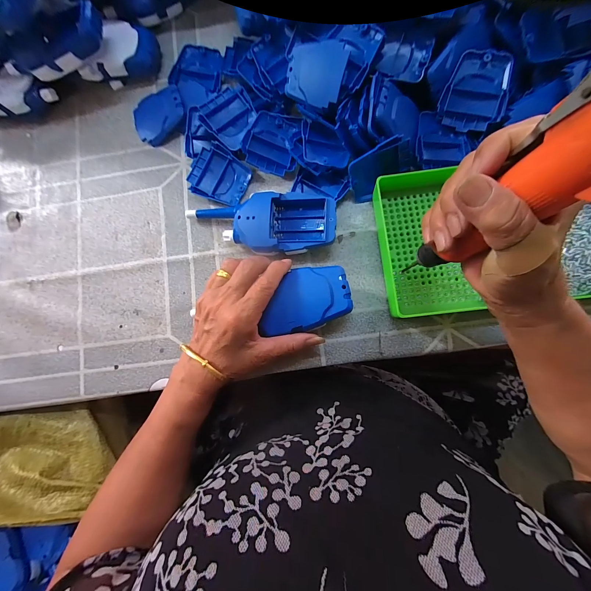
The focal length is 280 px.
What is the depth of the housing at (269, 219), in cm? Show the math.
Edge pixels: (185, 216), (336, 216)
True size ≈ 16.2 cm
Apparent size = 336 − 185 = 151 px
Distance from the camera = focal length × true size / apparent size = 280 × 16.2 / 151 = 30.0 cm
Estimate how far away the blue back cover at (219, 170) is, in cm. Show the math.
Edge pixels: (191, 162), (248, 187)
True size ≈ 7.0 cm
Apparent size = √((248 − 191)² + (187 − 162)²) = 62 px
Distance from the camera = focal length × true size / apparent size = 280 × 7.0 / 62 = 31.6 cm
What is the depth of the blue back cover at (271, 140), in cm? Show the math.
Edge pixels: (278, 114), (265, 173)
True size ≈ 6.6 cm
Apparent size = √((278 − 265)² + (173 − 114)²) = 60 px
Distance from the camera = focal length × true size / apparent size = 280 × 6.6 / 60 = 30.8 cm
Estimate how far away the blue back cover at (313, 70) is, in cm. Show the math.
Edge pixels: (330, 39), (313, 107)
True size ≈ 7.0 cm
Apparent size = √((330 − 313)² + (107 − 39)²) = 70 px
Distance from the camera = focal length × true size / apparent size = 280 × 7.0 / 70 = 28.0 cm
